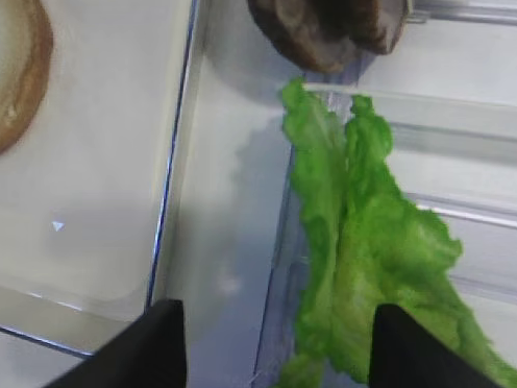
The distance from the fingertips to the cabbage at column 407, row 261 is 3 centimeters.
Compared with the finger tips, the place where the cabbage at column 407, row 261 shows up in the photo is higher.
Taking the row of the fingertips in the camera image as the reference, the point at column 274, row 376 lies below it.
